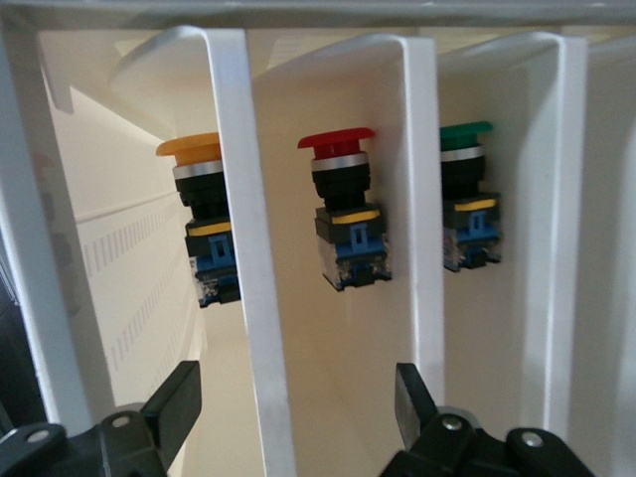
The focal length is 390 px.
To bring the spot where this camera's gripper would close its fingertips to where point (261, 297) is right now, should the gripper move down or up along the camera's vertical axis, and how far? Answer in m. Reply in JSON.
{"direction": "up", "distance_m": 0.044}

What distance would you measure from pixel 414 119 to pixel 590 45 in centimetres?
9.3

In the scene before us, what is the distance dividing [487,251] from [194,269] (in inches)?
6.01

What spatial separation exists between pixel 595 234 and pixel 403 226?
13.1 cm

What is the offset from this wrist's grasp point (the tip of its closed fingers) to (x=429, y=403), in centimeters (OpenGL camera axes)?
(4.5, 1.1, 4.3)

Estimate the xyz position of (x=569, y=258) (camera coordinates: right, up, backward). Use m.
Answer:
(0.111, -0.007, -0.171)

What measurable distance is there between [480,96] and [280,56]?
4.35 inches

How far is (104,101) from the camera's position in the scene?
184mm

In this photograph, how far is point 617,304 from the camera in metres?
0.209

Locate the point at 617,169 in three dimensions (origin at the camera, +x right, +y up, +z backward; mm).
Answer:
(154, 38, -198)

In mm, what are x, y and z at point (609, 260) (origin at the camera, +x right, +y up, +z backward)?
(158, -10, -209)

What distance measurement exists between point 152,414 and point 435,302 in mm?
108

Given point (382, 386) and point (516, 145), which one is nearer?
point (516, 145)

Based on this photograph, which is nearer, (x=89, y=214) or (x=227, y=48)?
(x=227, y=48)

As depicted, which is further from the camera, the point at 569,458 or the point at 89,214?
the point at 89,214

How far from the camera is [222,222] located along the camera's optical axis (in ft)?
0.551

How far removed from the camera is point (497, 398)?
0.220 m

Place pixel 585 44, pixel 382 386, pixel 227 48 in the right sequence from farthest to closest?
pixel 382 386, pixel 585 44, pixel 227 48

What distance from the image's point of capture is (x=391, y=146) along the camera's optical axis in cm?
16.0

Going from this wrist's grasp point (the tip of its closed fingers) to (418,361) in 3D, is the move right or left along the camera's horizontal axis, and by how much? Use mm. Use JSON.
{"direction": "right", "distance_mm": 51}

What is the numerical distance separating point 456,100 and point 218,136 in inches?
5.40

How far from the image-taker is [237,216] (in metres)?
0.124

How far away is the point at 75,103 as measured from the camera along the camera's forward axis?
153 mm

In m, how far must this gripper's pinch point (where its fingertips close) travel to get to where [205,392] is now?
0.248

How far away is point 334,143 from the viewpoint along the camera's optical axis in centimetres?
18.4

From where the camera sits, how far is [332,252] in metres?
0.192

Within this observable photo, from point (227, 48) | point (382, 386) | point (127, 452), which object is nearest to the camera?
point (127, 452)
